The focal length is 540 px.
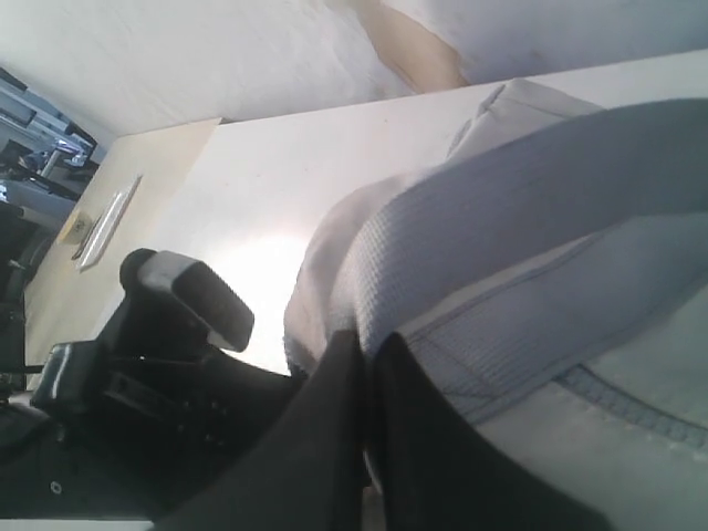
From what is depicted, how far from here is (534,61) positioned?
0.473m

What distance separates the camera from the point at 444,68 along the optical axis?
1.782 ft

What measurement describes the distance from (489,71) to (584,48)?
0.098 meters

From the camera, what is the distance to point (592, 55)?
0.435 m

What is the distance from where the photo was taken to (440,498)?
0.061 m

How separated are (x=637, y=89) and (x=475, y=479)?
1.121ft

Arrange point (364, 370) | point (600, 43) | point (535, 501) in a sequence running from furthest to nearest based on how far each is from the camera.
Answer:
point (600, 43)
point (364, 370)
point (535, 501)

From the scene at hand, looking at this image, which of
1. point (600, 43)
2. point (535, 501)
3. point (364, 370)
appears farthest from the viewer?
point (600, 43)

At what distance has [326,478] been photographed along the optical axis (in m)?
0.067

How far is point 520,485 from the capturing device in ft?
0.209

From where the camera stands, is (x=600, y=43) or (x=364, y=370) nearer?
(x=364, y=370)

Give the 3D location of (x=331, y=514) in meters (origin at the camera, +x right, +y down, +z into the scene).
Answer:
(-0.002, 0.029, 0.058)

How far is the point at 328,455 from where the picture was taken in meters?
0.073

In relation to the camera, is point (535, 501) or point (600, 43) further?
point (600, 43)

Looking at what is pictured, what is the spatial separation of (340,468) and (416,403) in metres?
0.020

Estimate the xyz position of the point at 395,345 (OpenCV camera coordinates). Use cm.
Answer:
(0.9, 2.1, 10.8)

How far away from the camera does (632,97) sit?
33.9 cm

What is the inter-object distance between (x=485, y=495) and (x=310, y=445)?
0.025 metres

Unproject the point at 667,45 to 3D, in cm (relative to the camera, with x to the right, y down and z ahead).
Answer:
(22.4, -13.9, 39.1)

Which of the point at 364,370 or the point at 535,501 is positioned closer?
the point at 535,501

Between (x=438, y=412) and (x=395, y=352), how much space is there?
22 mm

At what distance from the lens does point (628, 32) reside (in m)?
0.399
